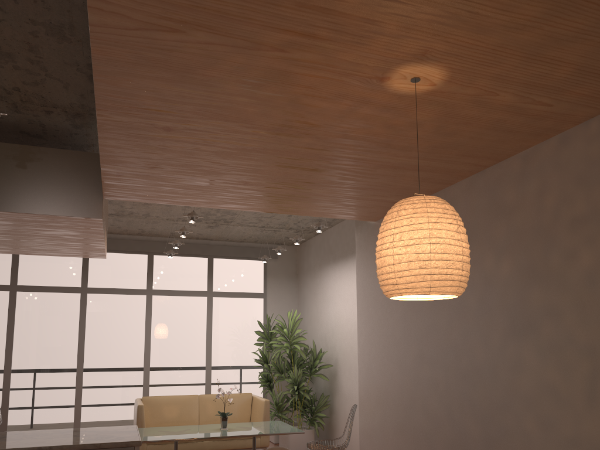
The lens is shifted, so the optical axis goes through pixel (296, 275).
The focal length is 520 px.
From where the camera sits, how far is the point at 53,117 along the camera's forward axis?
13.8 feet

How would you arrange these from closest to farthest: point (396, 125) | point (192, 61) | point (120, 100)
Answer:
point (192, 61) < point (120, 100) < point (396, 125)

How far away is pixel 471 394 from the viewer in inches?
146

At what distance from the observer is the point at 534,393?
3.17 m

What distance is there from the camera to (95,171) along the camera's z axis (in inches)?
174

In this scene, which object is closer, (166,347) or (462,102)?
(462,102)

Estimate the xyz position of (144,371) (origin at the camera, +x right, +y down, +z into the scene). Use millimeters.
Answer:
(-2498, 1588, 8508)

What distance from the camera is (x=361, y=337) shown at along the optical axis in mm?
5435

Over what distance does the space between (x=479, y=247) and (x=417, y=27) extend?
2.02 m

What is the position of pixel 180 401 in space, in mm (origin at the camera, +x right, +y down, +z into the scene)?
(-1665, 1821, 7450)

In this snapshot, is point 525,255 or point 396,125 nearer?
point 396,125

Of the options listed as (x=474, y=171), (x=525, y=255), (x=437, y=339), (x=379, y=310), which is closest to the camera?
(x=525, y=255)

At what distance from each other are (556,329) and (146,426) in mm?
5827

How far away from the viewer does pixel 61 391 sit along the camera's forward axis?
8075 mm

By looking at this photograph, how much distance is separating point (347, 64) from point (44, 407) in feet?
25.0

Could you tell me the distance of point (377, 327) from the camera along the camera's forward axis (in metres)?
5.10

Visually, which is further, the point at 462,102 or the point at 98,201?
the point at 98,201

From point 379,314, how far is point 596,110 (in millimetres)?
2753

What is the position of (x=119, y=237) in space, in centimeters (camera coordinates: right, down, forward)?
(-296, -63, 867)

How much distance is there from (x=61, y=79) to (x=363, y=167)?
2197mm

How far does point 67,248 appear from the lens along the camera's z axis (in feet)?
18.7

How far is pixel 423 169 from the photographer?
3689 millimetres

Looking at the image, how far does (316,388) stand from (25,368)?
179 inches
